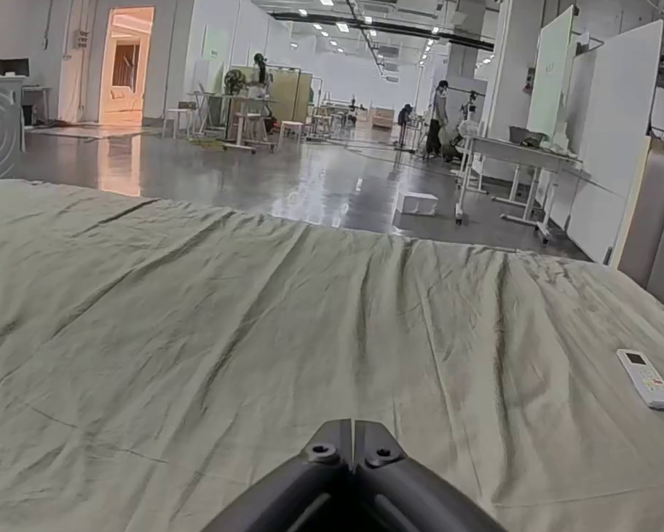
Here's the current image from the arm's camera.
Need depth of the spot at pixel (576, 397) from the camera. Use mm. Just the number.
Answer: 452
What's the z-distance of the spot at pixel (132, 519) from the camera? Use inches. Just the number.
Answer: 10.0
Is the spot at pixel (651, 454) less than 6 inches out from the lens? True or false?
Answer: false
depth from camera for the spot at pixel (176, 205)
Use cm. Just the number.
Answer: 102.1
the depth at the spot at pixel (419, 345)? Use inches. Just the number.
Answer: 21.4
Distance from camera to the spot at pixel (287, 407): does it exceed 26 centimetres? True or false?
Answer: true
